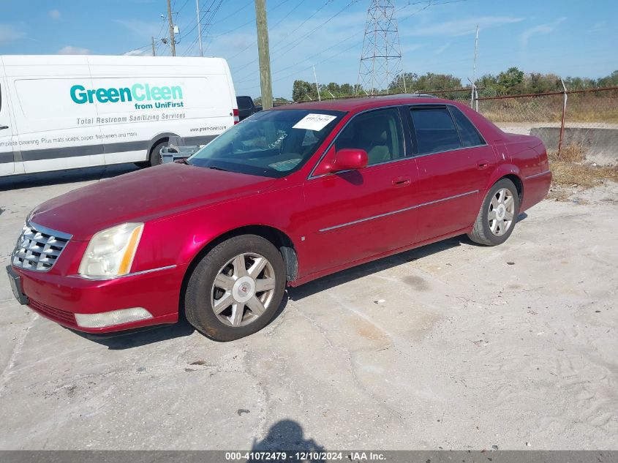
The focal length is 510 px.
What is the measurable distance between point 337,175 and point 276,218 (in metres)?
0.66

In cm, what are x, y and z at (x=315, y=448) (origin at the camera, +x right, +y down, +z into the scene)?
(3, 108, 253)

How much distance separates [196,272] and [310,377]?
987 millimetres

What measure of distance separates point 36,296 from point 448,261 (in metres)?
3.68

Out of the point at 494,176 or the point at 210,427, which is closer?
the point at 210,427

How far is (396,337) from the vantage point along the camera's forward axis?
11.8 ft

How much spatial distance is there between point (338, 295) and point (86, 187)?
225cm

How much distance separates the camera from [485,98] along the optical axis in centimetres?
1227

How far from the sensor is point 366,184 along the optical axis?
162 inches

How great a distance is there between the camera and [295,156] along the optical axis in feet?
13.2

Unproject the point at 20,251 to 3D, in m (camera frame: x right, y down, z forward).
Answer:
(-2.00, 0.14, 3.52)

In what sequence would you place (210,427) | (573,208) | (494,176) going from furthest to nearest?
(573,208), (494,176), (210,427)

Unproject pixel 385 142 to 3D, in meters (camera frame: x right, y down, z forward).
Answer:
(0.67, -0.77, 4.45)

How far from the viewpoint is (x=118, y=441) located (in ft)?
8.55

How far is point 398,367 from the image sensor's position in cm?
322

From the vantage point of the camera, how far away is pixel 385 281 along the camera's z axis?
4.63 metres

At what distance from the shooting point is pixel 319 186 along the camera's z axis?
12.7 feet

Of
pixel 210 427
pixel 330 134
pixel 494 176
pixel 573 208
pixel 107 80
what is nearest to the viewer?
pixel 210 427

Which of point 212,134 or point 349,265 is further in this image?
point 212,134

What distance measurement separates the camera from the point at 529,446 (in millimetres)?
2514

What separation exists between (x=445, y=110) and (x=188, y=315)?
10.6 feet

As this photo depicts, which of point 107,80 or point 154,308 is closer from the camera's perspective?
point 154,308

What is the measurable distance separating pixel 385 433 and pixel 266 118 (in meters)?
3.08
